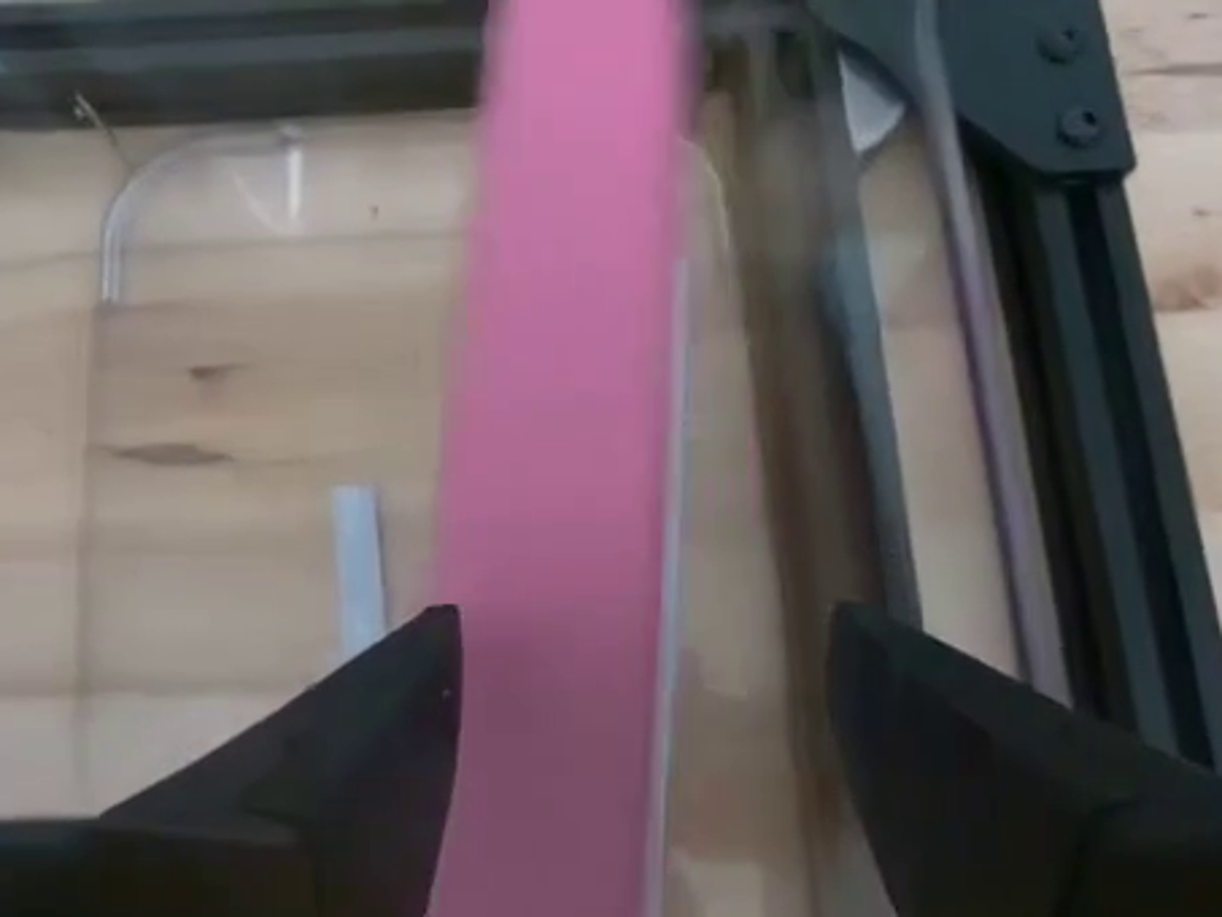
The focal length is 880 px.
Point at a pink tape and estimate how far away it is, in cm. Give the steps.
Position in the image: (562, 459)
Endpoints: (440, 481), (669, 489)
Apparent size = √((669 − 440)² + (489 − 481)²) = 229 px
Real size ≈ 3.2 cm
Depth = focal length × real size / apparent size = 880 × 3.2 / 229 = 12.3 cm
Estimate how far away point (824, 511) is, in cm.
18.1
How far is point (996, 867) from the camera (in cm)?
7.0
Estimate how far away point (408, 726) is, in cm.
7.9
